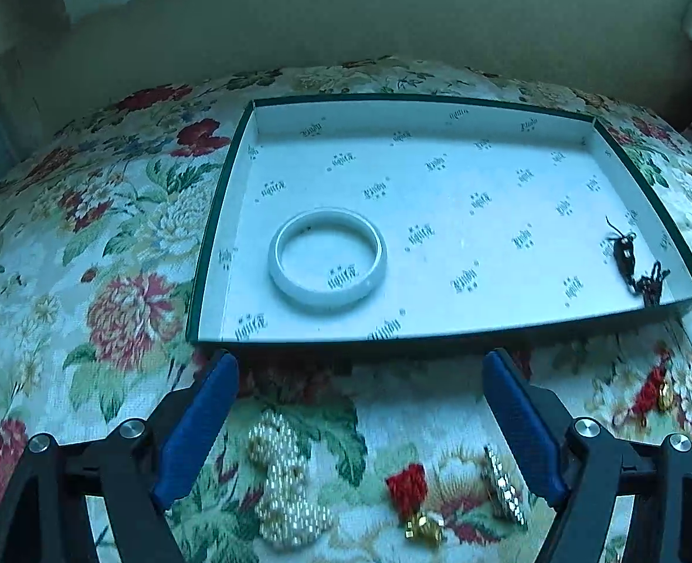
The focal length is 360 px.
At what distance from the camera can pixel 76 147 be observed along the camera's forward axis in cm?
33.6

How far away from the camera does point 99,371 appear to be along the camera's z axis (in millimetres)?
174

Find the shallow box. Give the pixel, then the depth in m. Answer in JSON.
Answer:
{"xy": [649, 198], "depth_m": 0.215}

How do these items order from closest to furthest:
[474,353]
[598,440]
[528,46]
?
[598,440], [474,353], [528,46]

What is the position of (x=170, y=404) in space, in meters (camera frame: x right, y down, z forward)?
(-0.048, 0.034, 0.086)

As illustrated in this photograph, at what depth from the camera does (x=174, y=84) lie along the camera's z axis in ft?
1.34

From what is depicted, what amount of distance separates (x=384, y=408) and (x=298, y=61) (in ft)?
1.53

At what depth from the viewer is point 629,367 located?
0.17 meters

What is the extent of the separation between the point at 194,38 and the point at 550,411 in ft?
1.80

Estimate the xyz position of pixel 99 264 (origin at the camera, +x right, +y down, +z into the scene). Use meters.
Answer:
(-0.178, -0.010, 0.217)

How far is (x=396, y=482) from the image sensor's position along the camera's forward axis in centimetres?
13.9

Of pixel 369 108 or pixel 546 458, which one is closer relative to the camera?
pixel 546 458

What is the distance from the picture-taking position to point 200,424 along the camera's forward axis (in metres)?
0.09

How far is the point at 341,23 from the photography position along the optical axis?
1.324 ft

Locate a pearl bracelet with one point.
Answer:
(288, 486)

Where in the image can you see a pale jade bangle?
(328, 263)

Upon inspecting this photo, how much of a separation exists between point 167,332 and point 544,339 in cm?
20.9

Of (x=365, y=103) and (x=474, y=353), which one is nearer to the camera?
(x=474, y=353)

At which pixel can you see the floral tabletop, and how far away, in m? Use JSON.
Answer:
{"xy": [68, 303], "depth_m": 0.198}

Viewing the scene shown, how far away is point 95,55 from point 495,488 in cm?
67.0

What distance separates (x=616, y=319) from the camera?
0.16m
